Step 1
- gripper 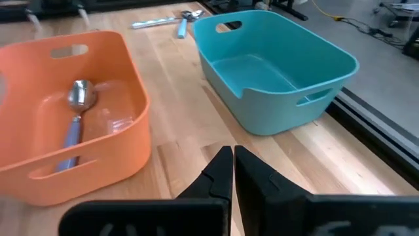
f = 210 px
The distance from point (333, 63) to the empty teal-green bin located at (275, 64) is 0.11 m.
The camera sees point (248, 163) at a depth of 0.08 m.
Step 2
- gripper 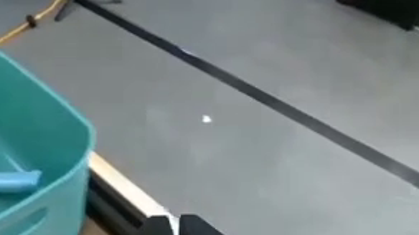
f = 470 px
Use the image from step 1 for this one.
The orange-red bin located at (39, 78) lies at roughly 0.28 m from the camera.
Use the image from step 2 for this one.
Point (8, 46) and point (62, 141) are 2.10 m apart.
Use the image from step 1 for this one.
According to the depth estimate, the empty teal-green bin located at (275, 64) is 0.36 m from the camera.
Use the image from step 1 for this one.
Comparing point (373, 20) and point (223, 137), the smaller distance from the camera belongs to point (223, 137).
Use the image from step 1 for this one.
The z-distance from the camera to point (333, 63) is 0.26 m.
